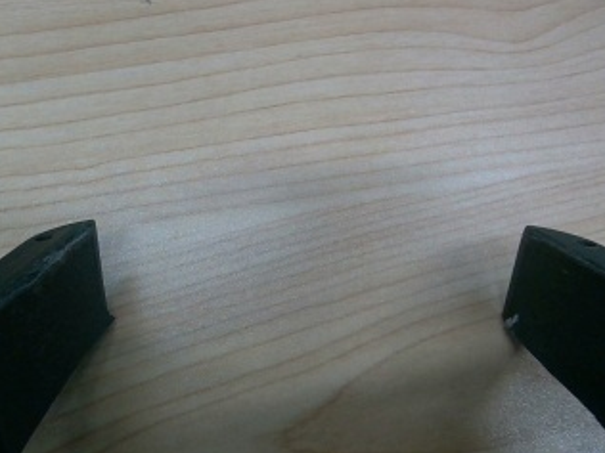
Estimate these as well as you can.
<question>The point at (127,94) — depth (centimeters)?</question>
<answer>11.8</answer>
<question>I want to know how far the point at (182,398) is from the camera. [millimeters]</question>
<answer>86</answer>
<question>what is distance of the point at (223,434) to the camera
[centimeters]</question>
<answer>8.4</answer>
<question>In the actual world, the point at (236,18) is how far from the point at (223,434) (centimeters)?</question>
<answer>12.3</answer>
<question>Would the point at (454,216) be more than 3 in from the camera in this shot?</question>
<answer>Yes.</answer>
